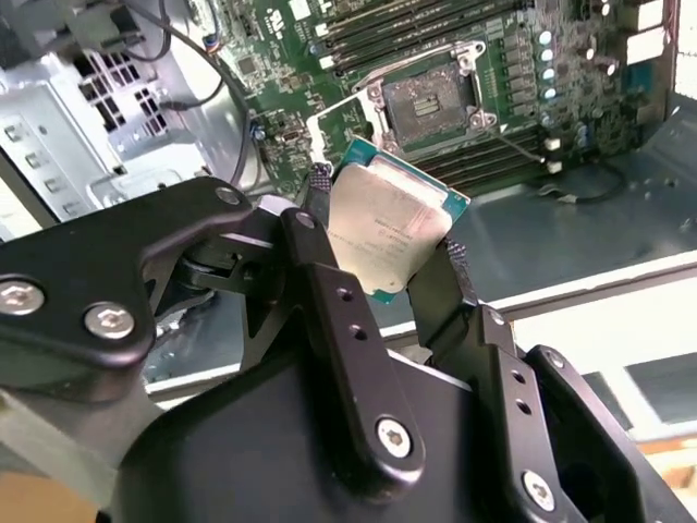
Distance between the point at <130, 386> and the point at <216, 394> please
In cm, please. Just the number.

1.3

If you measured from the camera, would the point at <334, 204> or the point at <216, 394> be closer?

point at <216, 394>

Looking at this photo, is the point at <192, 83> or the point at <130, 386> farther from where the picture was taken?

point at <192, 83>

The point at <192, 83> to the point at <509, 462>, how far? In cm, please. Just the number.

36.0

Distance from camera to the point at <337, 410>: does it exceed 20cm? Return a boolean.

False

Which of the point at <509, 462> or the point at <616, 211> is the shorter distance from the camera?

point at <509, 462>

